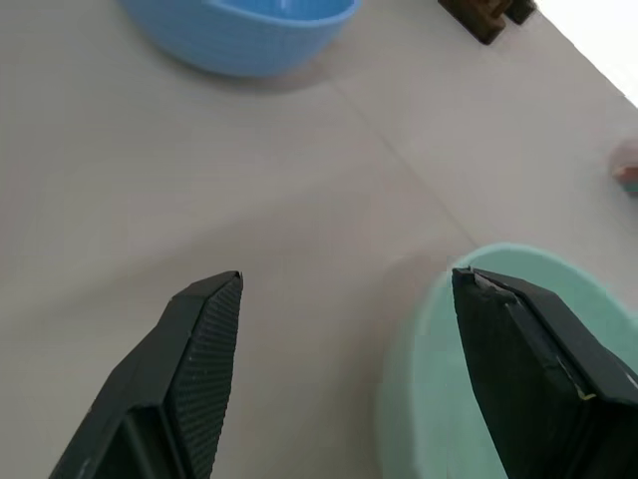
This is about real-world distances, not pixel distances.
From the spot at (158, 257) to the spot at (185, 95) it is 93 mm.
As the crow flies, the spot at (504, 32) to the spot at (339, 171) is 348 mm.
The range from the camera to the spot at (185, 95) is 203 mm.
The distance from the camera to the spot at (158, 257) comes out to 159 mm.
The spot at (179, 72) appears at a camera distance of 209 mm.
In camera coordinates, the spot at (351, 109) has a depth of 260 mm.
